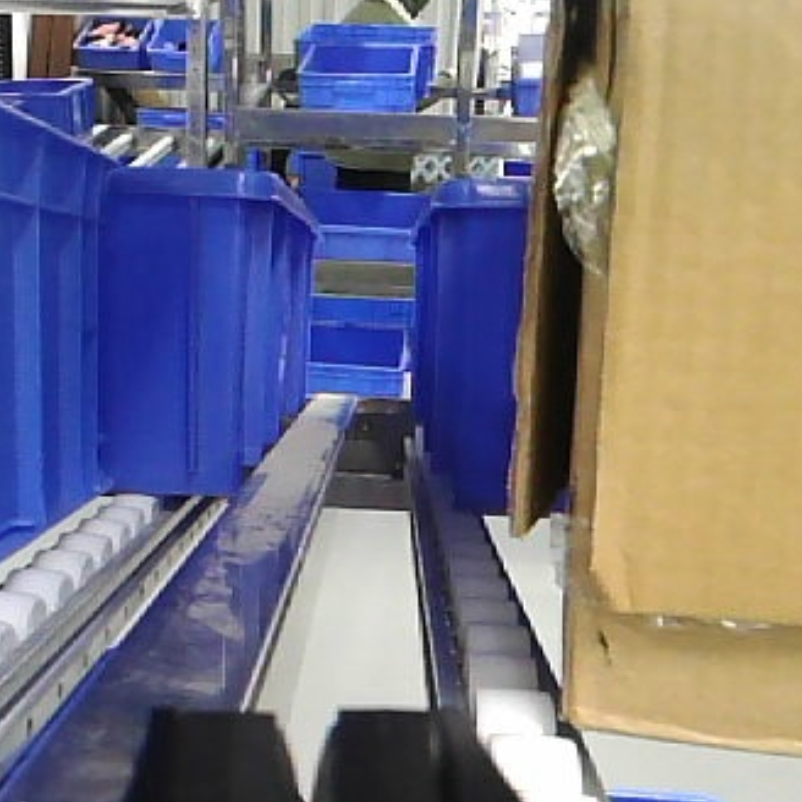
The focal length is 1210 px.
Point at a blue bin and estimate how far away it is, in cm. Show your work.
Pixel: (204, 301)
Endpoints: (207, 172), (207, 492)
Size in pixels = 492 - 172 = 320 px
True size ≈ 16.7 cm
Depth = focal length × true size / size in pixels = 1210 × 16.7 / 320 = 63.1 cm
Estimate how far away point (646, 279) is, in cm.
29.6
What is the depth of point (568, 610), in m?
0.331
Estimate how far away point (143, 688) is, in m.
0.322
